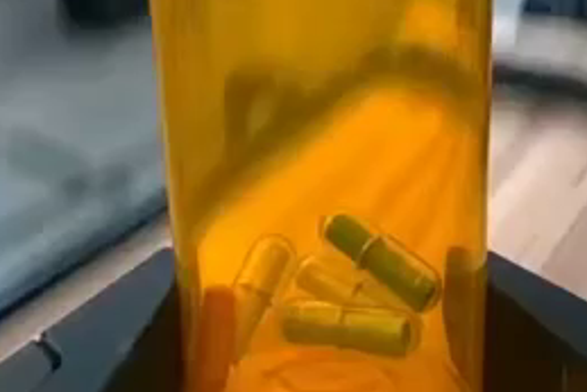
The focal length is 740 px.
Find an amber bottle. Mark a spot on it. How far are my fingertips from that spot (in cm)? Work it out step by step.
Where the fingertips would meet: pixel (333, 285), depth ≈ 11.0 cm
Amber bottle: pixel (327, 152), depth ≈ 8.5 cm
Ahead = object depth - fingertip depth = 8.5 - 11.0 = -2.5 cm
Right of the fingertips ≈ -0.3 cm
Down from the fingertips ≈ -2.0 cm
Distance = sqrt(ahead^2 + right^2 + down^2) = sqrt((-2.5)^2 + (-0.3)^2 + (-2.0)^2) = 3.2 cm
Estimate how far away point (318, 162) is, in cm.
8.6
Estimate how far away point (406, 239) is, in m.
0.087
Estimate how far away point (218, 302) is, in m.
0.090
